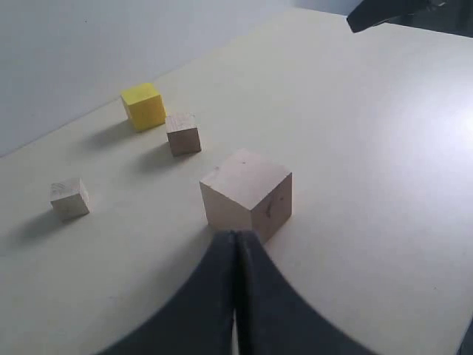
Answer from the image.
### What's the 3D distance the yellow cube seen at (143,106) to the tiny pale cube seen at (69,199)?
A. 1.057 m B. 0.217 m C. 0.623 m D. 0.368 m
B.

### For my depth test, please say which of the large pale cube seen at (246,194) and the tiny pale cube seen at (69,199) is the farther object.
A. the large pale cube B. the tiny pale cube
B.

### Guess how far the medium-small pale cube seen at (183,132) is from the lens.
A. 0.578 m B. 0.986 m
A.

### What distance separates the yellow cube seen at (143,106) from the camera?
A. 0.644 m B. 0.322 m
A.

